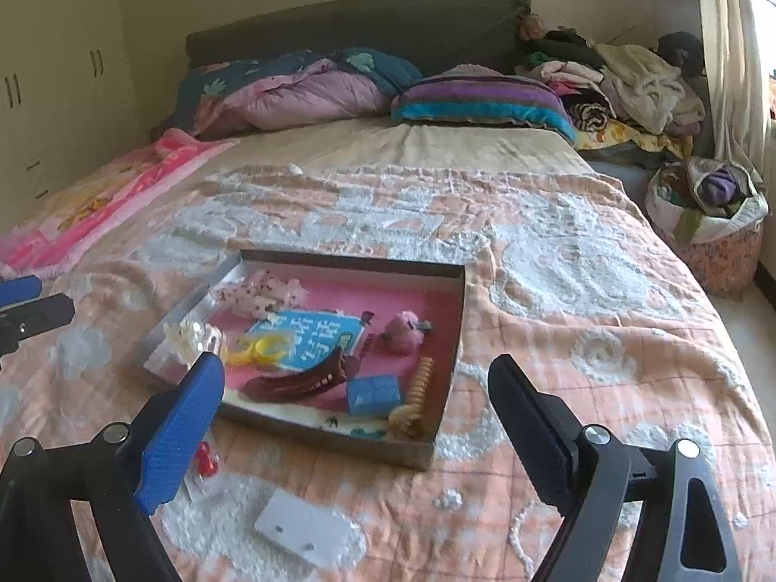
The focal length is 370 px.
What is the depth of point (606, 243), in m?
0.456
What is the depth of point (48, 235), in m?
0.739
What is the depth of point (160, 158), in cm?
118.9
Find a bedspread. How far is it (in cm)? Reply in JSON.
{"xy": [574, 288], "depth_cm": 38.7}
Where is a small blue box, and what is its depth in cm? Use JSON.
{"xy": [377, 395], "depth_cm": 27.4}
